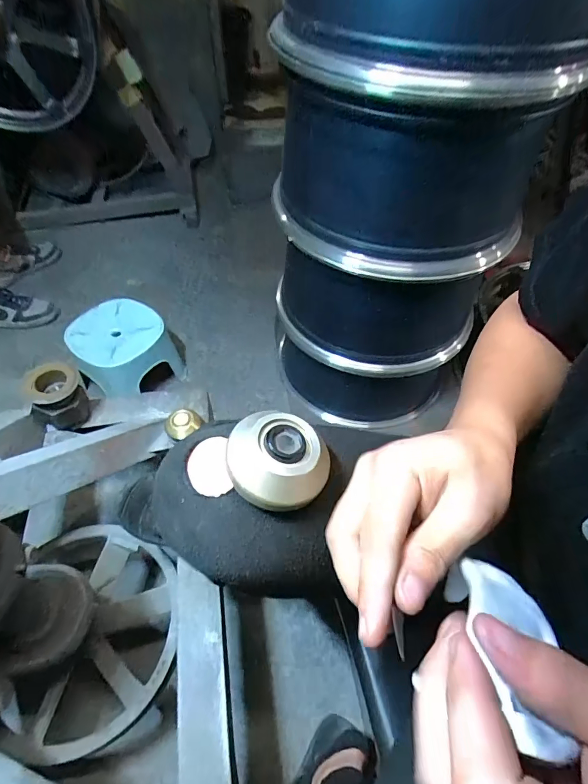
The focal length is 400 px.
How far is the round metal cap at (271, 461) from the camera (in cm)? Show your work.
Endpoints: (225, 461), (330, 461)
True size ~ 6.3 cm
Size in the image = 330 - 225 = 105 px
Distance = focal length * true size / size in the image = 400 * 6.3 / 105 = 24.0 cm
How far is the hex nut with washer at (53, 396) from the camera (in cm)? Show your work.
Endpoints: (58, 362), (58, 429)
True size ~ 12.1 cm
Size in the image = 429 - 362 = 67 px
Distance = focal length * true size / size in the image = 400 * 12.1 / 67 = 72.2 cm
